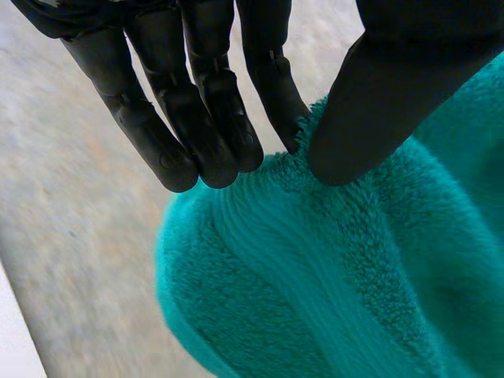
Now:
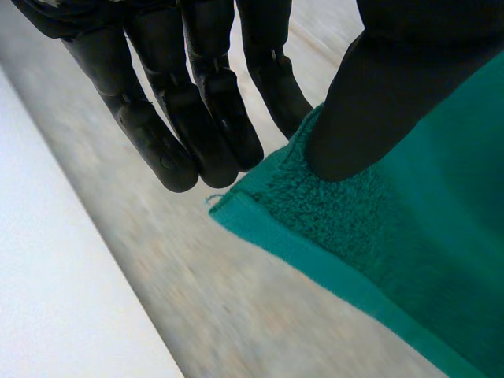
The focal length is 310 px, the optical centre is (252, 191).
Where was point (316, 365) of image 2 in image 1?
[139, 295]
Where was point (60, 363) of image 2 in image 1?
out of view
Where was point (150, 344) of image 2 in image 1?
out of view
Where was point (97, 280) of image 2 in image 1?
out of view
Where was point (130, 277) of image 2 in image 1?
out of view
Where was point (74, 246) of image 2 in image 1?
out of view
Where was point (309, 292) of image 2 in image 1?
[151, 234]
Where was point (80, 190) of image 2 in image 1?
out of view
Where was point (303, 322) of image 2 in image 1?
[138, 258]
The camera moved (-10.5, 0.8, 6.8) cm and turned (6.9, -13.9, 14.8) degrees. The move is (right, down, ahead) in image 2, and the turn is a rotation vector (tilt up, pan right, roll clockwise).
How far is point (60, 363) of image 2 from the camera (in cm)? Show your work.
Match in image 1: out of view, so can't triangulate
Depth ≈ 49.9 cm
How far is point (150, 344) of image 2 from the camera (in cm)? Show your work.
Match in image 1: out of view, so can't triangulate
Depth ≈ 54.0 cm
